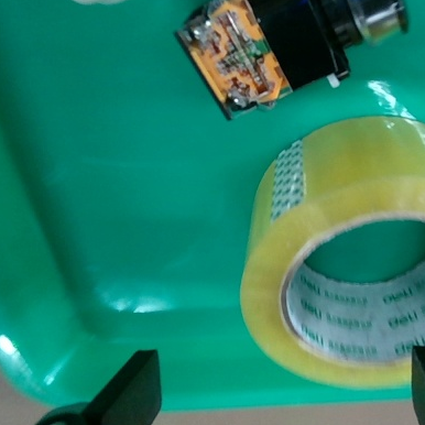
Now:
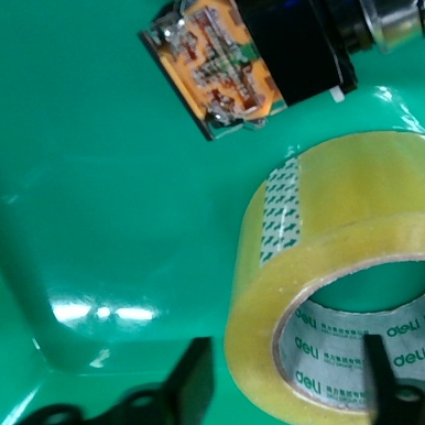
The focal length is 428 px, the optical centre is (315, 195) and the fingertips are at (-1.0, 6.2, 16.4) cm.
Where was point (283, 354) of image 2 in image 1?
[290, 308]
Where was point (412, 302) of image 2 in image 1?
[405, 273]
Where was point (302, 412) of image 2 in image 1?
[307, 362]
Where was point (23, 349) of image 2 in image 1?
[62, 315]
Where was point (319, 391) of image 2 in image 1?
[322, 343]
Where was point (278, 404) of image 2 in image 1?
[285, 353]
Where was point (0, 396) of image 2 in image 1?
[44, 354]
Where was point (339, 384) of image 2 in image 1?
[340, 339]
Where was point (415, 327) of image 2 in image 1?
[408, 294]
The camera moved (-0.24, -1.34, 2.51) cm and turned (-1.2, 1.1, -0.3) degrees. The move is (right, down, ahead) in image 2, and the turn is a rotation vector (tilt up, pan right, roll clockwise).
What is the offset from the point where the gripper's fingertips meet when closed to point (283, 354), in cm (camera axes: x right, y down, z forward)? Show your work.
In image 1: (290, 308)
Lens distortion: small
Without the rotation = (290, 308) rotated by (1.2, -1.1, 0.3) degrees = (281, 298)
Shift in y = 298 − 354 = -56 px
Pixels from centre = 298 − 195 = 103 px
Depth = (focal length × move down − pixels from centre × move ahead) ÷ shift = (428 × (-1.34) − 103 × 2.51) ÷ (-56) = (-573.52 − 258.53) ÷ (-56) = -832.05 ÷ (-56) = 14.9 cm
Right of the camera = (x − centre x) × depth ÷ focal length = (283 − 315) × 14.9 ÷ 428 = -1.1 cm
Down from the camera = (y − centre y) × depth ÷ focal length = (354 − 195) × 14.9 ÷ 428 = 5.5 cm
Offset = (right, down, depth) − fingertips = (-1.1, 5.5, 14.9) − (-1.0, 6.2, 16.4) = (-0.1, -0.7, -1.5) cm
Would the fingertips close on that exact spot? yes
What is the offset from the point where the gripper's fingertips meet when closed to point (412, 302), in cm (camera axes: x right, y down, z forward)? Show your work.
In image 1: (405, 273)
Lens distortion: small
Without the rotation = (405, 273) rotated by (1.2, -1.1, 0.3) degrees = (396, 264)
Shift in y = 264 − 302 = -38 px
Pixels from centre = 264 − 195 = 69 px
Depth = (focal length × move down − pixels from centre × move ahead) ÷ shift = (428 × (-1.34) − 69 × 2.51) ÷ (-38) = (-573.52 − 173.19) ÷ (-38) = -746.71 ÷ (-38) = 19.7 cm
Right of the camera = (x − centre x) × depth ÷ focal length = (412 − 315) × 19.7 ÷ 428 = 4.5 cm
Down from the camera = (y − centre y) × depth ÷ focal length = (302 − 195) × 19.7 ÷ 428 = 4.9 cm
Offset = (right, down, depth) − fingertips = (4.5, 4.9, 19.7) − (-1.0, 6.2, 16.4) = (5.5, -1.3, 3.3) cm
Would the fingertips close on that exact spot? no
